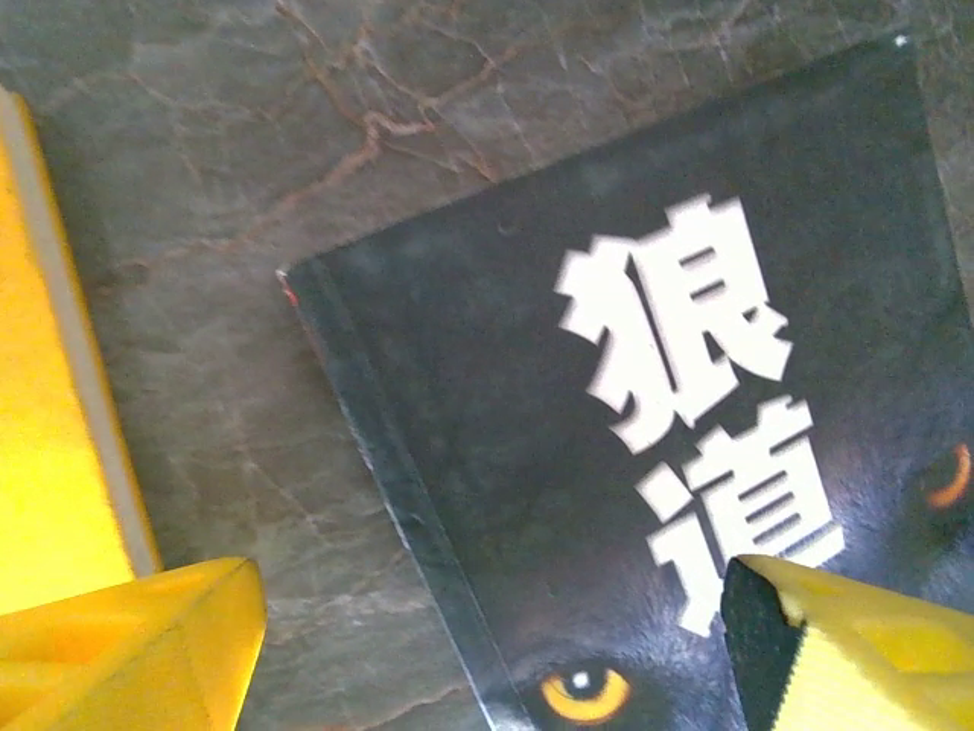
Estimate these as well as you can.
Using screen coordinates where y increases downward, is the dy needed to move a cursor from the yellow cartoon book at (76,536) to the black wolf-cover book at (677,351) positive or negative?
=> negative
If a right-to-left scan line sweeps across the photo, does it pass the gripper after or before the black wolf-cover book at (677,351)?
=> after
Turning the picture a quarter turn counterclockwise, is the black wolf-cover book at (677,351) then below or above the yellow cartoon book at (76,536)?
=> above
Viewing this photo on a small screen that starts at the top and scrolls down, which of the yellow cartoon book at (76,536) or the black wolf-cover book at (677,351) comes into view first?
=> the black wolf-cover book
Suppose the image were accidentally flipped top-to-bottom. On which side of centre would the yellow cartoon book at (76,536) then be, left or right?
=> left
